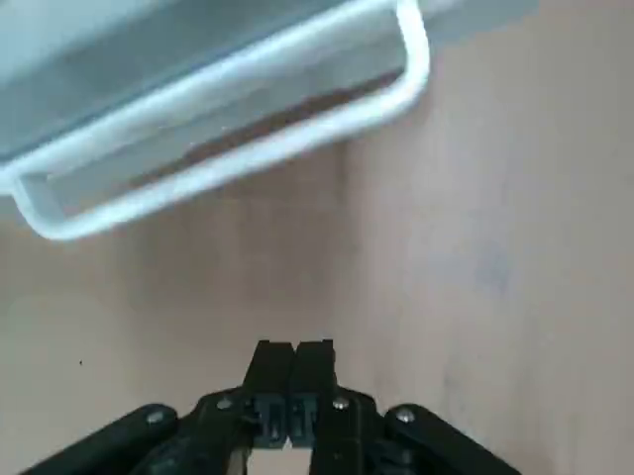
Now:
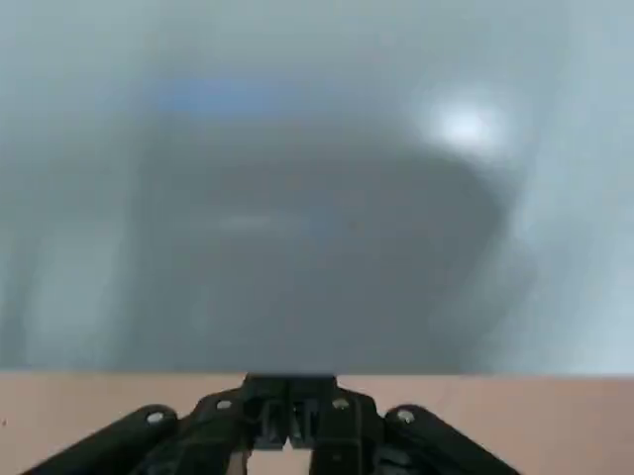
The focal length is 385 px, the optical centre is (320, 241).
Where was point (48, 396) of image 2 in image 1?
[109, 325]
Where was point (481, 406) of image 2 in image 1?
[554, 187]
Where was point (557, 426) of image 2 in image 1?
out of view
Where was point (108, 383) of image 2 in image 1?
[158, 294]
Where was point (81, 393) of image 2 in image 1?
[137, 312]
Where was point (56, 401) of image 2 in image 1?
[118, 328]
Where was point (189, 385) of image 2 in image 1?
[234, 269]
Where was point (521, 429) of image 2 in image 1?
[612, 200]
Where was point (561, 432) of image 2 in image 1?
out of view
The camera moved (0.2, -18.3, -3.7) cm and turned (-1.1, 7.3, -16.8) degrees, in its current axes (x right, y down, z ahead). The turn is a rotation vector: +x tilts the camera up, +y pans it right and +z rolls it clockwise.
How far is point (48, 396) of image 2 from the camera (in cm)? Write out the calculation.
In image 1: (109, 325)
Lens distortion: small
Without the rotation = (109, 325) rotated by (1.1, -7.3, 16.8) degrees = (25, 247)
Parallax in y = 247 - 396 = -149 px
Pixels from centre = 247 - 241 = 6 px
Depth = (focal length * move down - pixels from centre * move ahead) / parallax = (385 * (-18.3) - 6 * (-3.7)) / (-149) = (-7045.5 - (-22.2)) / (-149) = -7023.3 / (-149) = 47.1 cm
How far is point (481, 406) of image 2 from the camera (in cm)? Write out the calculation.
In image 1: (554, 187)
Lens distortion: small
Without the rotation = (554, 187) rotated by (1.1, -7.3, 16.8) degrees = (498, 242)
Parallax in y = 242 - 406 = -164 px
Pixels from centre = 242 - 241 = 1 px
Depth = (focal length * move down - pixels from centre * move ahead) / parallax = (385 * (-18.3) - 1 * (-3.7)) / (-164) = (-7045.5 - (-3.7)) / (-164) = -7041.8 / (-164) = 42.9 cm
